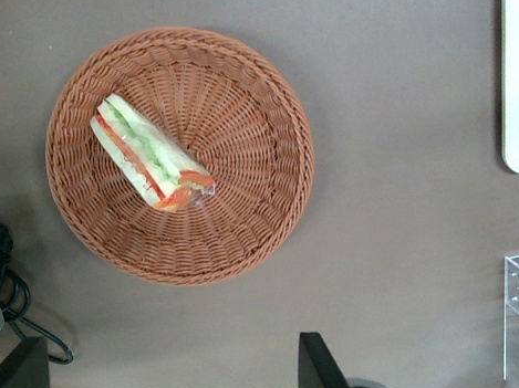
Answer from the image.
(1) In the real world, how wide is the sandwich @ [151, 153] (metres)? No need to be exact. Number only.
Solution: 0.06
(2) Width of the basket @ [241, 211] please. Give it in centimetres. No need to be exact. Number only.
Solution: 29
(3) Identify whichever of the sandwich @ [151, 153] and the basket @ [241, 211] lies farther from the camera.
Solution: basket
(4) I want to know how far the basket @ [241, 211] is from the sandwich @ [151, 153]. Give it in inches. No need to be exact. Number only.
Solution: 6
